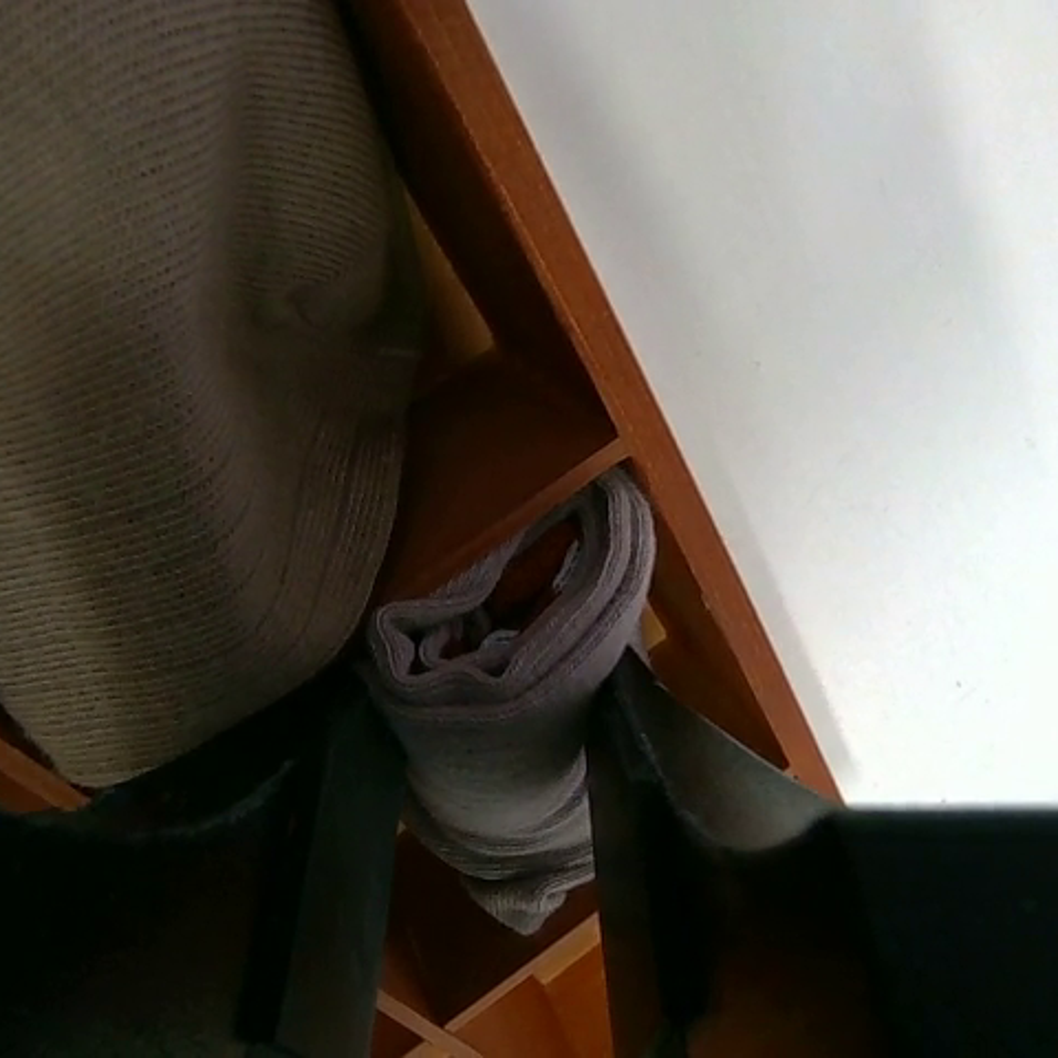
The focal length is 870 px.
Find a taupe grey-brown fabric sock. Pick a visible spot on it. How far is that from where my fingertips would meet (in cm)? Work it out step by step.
Where the fingertips would meet: at (498, 637), depth ≈ 14.9 cm
Taupe grey-brown fabric sock: at (488, 717), depth ≈ 11.2 cm
Forward = object depth - fingertip depth = 11.2 - 14.9 = -3.7 cm
Right of the fingertips ≈ 0.0 cm
Down from the fingertips ≈ 0.6 cm
Distance = sqrt(forward^2 + right^2 + down^2) = sqrt((-3.7)^2 + 0.0^2 + 0.6^2) = 3.7 cm
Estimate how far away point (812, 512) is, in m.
0.202
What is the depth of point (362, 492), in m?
0.112
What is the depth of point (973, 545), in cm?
23.2
